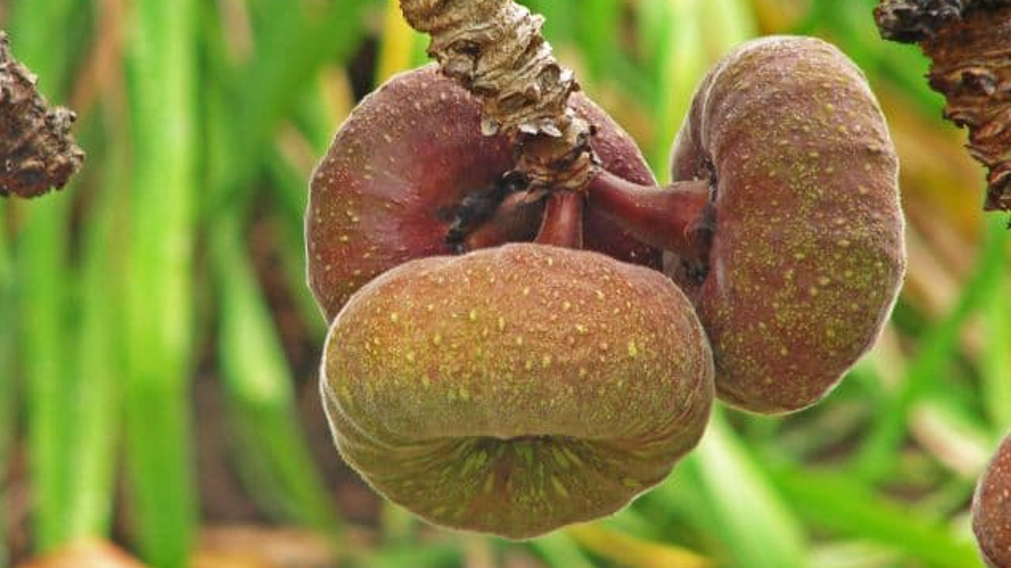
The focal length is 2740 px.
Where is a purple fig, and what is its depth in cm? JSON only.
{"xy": [437, 185], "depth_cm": 35.7}
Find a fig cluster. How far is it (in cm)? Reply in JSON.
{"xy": [593, 285], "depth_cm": 33.1}
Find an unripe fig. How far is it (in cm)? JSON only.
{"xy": [516, 387], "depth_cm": 32.5}
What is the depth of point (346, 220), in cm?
35.9
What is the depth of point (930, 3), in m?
0.30
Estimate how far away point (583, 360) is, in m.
0.33
